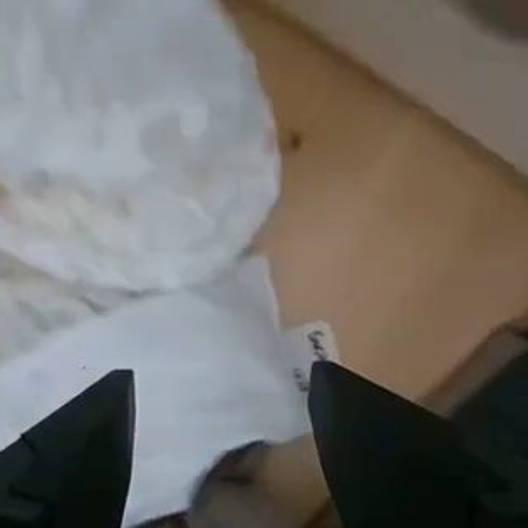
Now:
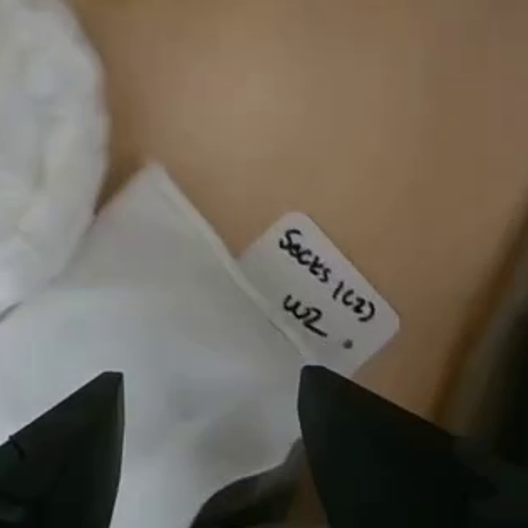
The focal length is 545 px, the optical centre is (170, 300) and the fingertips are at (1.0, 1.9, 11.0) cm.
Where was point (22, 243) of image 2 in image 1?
[193, 258]
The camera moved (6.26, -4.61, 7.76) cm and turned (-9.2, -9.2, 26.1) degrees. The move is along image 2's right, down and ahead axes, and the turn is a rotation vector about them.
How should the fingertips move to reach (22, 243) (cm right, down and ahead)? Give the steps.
In image 1: (193, 258)
Lens distortion: small
Without the rotation = (193, 258) rotated by (9.2, 9.2, -26.1) degrees = (239, 143)
Shift in x = 239 - 22 = 217 px
Pixels from centre = 239 - 170 = 69 px
Depth = (focal length × move right - pixels from centre × move ahead) / shift = (545 × 6.26 - 69 × 7.76) / 217 = (3411.7 - 535.44) / 217 = 2876.26 / 217 = 13.3 cm
Right of the camera = (x - centre x) × depth / focal length = (22 - 170) × 13.3 / 545 = -3.6 cm
Down from the camera = (y - centre y) × depth / focal length = (243 - 300) × 13.3 / 545 = -1.4 cm
Offset = (right, down, depth) - fingertips = (-3.6, -1.4, 13.3) - (1.0, 1.9, 11.0) = (-4.6, -3.3, 2.3) cm
Between the fingers? no
